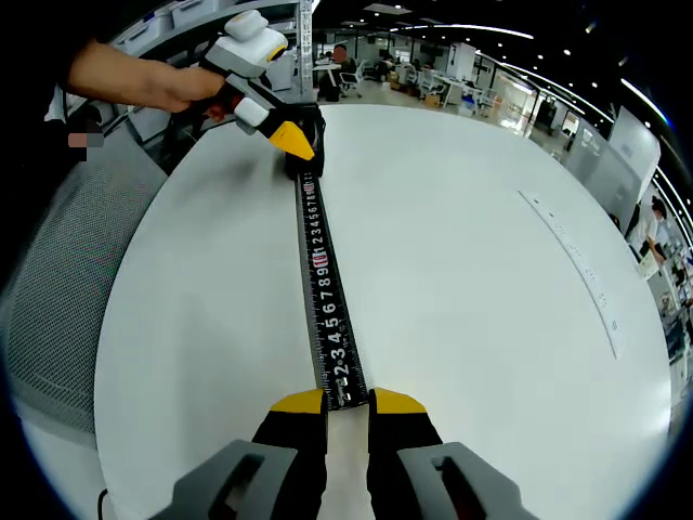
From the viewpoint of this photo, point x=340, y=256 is 0.183 metres away.
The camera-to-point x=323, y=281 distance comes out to 0.158 metres.
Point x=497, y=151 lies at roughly 0.378 metres from the camera.
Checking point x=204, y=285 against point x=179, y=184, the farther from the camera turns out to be point x=179, y=184.
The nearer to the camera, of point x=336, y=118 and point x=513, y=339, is point x=513, y=339.
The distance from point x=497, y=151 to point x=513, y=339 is 0.455 metres.
